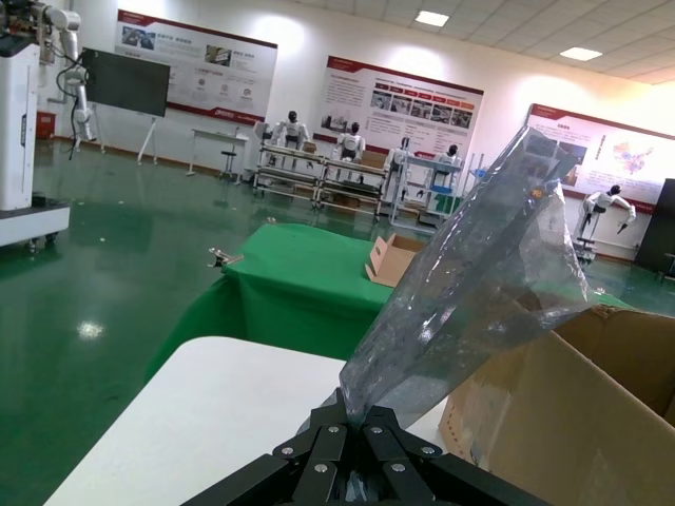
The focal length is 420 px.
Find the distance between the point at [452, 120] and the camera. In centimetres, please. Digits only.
855.8
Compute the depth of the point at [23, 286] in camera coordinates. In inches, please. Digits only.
82.0
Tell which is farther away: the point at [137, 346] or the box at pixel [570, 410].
point at [137, 346]
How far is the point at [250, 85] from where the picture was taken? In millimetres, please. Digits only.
8543
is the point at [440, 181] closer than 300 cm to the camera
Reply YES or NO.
NO
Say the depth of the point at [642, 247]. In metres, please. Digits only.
8.430
